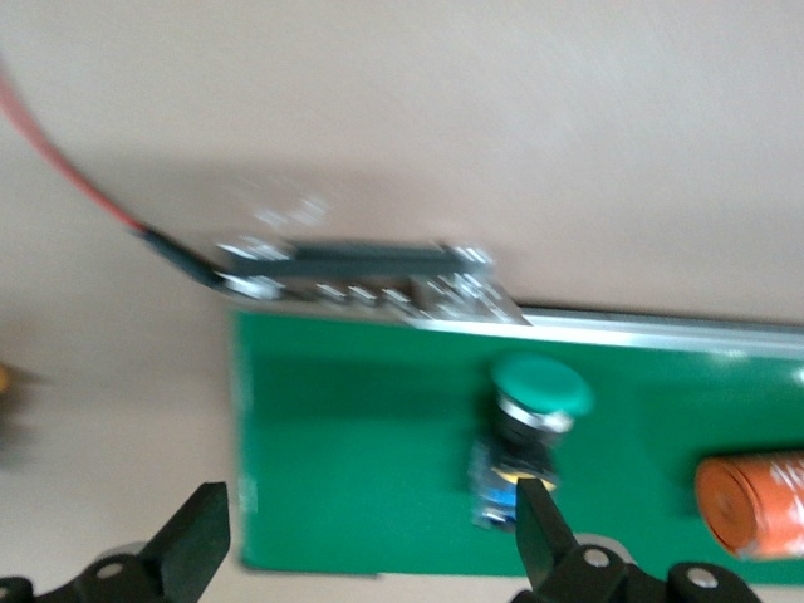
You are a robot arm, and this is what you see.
longest extent of the green button at pixel column 543, row 383	5 centimetres.
depth of the orange cylinder at pixel column 749, row 495	23 centimetres.
